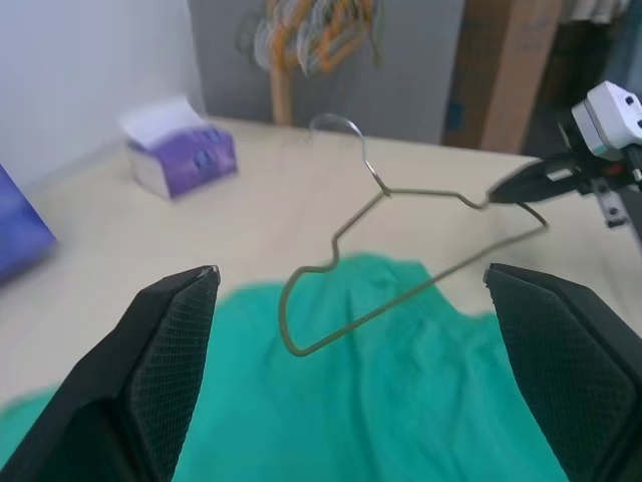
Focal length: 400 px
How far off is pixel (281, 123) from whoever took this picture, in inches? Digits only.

30.5

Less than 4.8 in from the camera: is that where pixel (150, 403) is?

Yep.

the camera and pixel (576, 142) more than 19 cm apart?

Yep.

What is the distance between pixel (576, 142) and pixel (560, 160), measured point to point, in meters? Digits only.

0.019

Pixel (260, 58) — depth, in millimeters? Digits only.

611

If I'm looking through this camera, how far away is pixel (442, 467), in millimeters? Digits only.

230

